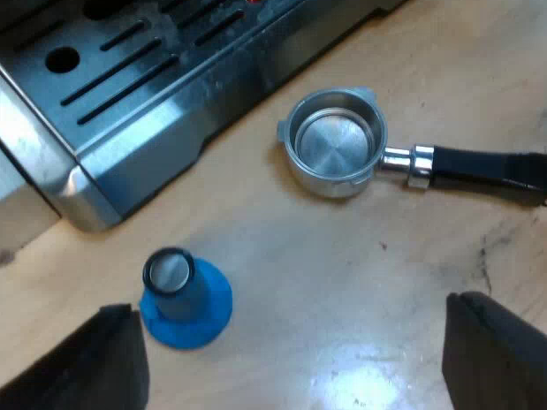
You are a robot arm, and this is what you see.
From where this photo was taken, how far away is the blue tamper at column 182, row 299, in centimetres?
Looks like 24.9 centimetres.
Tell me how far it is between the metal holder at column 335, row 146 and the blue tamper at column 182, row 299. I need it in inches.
They're about 5.4 inches apart.
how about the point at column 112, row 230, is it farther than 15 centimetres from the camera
Yes.
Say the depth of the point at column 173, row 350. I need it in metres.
Around 0.300 metres.
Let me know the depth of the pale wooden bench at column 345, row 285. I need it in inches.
Looks like 12.4 inches.
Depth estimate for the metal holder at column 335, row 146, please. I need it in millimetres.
It's roughly 328 millimetres from the lens.
